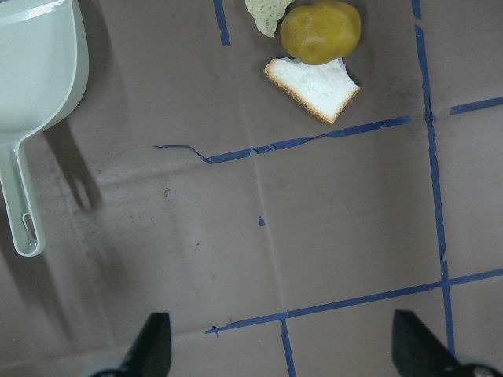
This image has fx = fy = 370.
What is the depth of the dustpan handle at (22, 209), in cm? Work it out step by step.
True size ≈ 12.9 cm
Endpoints: (8, 144), (32, 255)
Apparent size = √((32 − 8)² + (255 − 144)²) = 114 px
Distance from the camera = focal length × true size ÷ apparent size = 370 × 12.9 ÷ 114 = 41.9 cm
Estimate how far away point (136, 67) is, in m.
0.45
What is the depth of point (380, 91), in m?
0.47
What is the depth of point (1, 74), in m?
0.45
